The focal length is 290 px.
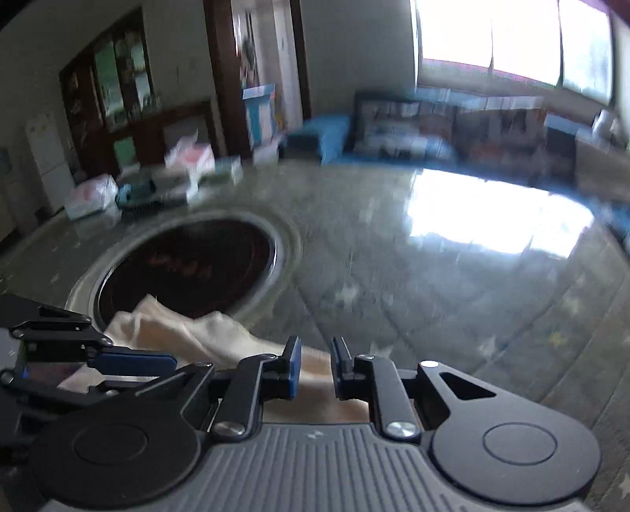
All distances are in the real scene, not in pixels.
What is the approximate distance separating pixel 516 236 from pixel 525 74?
2725 mm

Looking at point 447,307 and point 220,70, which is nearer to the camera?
point 447,307

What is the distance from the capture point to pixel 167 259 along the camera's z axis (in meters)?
0.338

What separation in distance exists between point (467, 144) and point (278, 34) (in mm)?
3538

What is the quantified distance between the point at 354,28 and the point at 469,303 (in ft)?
6.979

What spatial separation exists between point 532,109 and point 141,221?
2026 millimetres

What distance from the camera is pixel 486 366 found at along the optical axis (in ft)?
0.606

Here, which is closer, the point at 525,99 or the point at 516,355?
the point at 516,355

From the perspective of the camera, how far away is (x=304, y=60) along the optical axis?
5.720 ft

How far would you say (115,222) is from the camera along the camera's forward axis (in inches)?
17.89

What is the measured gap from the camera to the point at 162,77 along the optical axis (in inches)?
83.00

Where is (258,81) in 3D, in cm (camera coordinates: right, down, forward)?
(-85.1, -280.2, 356.9)

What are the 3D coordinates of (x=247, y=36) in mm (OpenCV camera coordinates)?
(-934, -3237, 2949)

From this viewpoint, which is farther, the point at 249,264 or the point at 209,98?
the point at 209,98

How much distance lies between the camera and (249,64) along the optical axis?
124.44 inches

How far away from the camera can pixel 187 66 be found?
1994 mm

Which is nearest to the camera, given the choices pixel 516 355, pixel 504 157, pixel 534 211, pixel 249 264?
pixel 516 355

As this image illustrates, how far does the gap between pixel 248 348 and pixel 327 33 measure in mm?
2217

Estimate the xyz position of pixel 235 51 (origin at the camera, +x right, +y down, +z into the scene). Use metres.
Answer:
(-0.724, -1.993, 2.001)

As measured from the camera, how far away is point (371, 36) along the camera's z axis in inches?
58.84

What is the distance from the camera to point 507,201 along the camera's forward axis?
388 millimetres

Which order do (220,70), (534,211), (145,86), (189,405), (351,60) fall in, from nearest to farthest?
(189,405) < (534,211) < (351,60) < (220,70) < (145,86)

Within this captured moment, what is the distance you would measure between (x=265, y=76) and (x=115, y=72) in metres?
2.354
